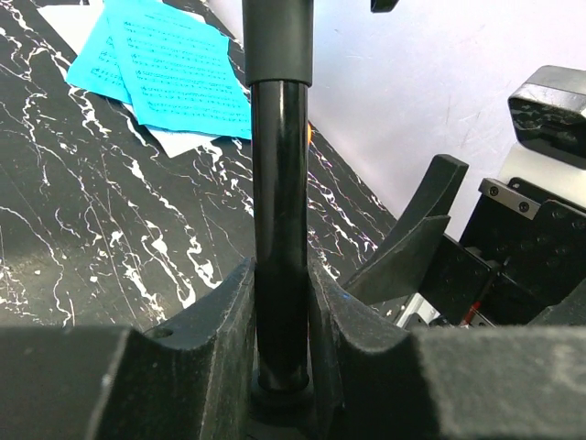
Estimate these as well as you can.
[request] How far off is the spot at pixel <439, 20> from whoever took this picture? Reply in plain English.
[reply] About 550mm from the camera.
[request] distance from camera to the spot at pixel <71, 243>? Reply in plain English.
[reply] Depth: 370mm.
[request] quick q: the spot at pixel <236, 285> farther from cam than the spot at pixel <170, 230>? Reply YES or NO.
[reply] NO
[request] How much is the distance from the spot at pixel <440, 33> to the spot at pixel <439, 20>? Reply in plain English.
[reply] Around 19mm.
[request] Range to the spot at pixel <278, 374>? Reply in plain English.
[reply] Somewhere near 127mm.
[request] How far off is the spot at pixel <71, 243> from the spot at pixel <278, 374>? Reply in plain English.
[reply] That's roughly 329mm.
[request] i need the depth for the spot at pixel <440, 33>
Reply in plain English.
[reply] Somewhere near 555mm.
